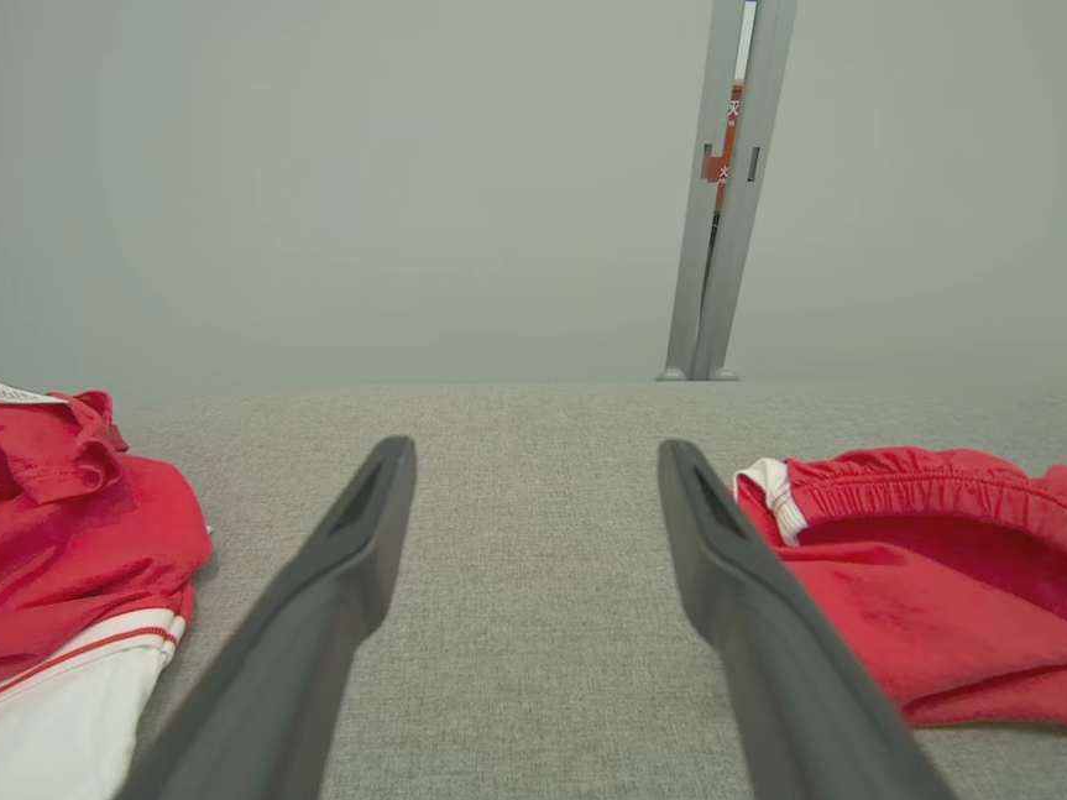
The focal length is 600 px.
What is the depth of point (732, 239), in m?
0.677
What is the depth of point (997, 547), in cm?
22.7
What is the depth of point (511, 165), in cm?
63.1
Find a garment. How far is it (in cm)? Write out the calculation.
Position in the image: (1042, 601)
Endpoints: (1014, 720), (1031, 477)
Span in the image = √((1031 - 1014)² + (720 - 477)²) = 244 px
Actual span ≈ 8.5 cm
Depth = focal length × actual span / span in the image = 600 × 8.5 / 244 = 20.9 cm
